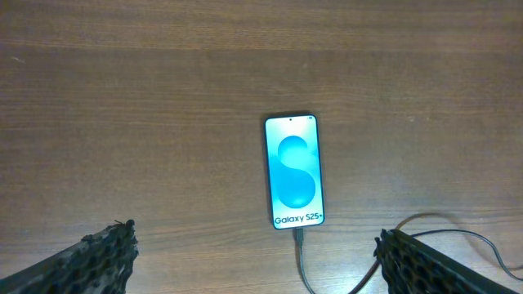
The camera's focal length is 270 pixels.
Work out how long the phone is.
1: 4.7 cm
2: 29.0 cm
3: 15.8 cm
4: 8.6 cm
3
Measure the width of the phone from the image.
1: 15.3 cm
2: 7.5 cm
2
